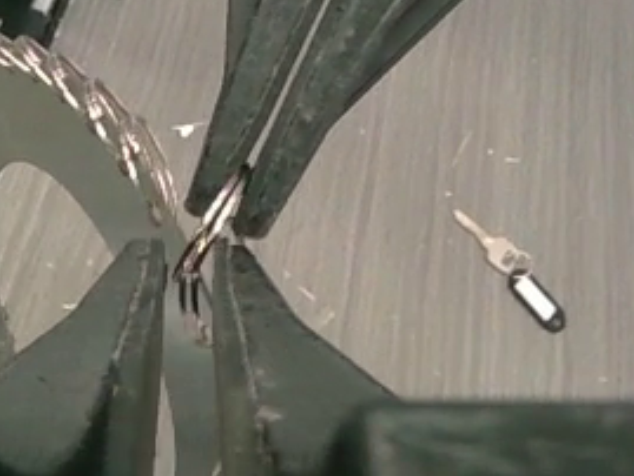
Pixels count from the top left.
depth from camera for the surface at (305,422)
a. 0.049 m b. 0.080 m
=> b.
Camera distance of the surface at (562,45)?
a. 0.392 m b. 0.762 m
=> b.
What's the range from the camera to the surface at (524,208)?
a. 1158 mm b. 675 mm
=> b.
